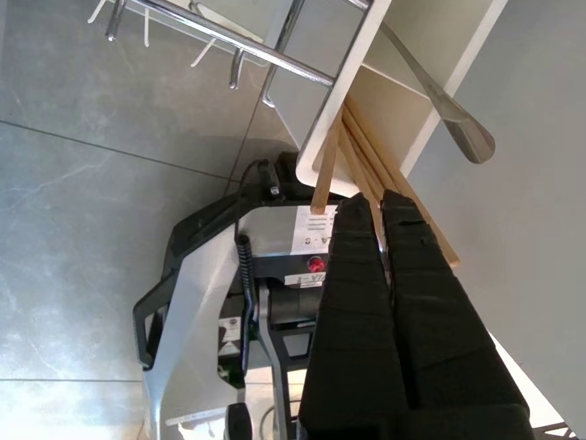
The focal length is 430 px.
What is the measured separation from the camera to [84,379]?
3.685 ft

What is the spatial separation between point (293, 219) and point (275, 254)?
73 millimetres

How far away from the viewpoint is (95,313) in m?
1.017

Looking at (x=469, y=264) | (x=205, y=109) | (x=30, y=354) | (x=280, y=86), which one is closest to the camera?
(x=469, y=264)

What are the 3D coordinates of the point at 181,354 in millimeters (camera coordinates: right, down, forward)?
(-200, 244, 800)

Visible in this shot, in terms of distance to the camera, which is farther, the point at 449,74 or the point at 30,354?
the point at 30,354

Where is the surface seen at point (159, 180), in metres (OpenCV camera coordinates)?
(-0.258, -0.077, 0.874)

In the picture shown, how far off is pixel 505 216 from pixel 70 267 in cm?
91.7

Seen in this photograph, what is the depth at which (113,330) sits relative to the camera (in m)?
1.055

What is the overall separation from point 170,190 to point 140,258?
0.179m

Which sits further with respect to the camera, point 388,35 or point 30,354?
point 30,354

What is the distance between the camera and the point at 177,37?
751mm

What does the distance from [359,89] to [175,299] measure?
550 millimetres

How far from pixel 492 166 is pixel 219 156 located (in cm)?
68.8

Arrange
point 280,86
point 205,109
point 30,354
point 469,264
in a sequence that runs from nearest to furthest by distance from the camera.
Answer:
point 469,264 < point 280,86 < point 205,109 < point 30,354

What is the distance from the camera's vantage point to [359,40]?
23.2 cm

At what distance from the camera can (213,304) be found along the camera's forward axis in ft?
2.481

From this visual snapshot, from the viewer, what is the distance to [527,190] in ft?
0.726

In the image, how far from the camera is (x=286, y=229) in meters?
0.694

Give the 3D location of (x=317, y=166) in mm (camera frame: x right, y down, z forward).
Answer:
(16, -33, 268)

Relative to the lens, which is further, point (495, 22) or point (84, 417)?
point (84, 417)

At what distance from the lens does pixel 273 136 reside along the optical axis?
2.877 ft

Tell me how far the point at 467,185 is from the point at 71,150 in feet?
2.497
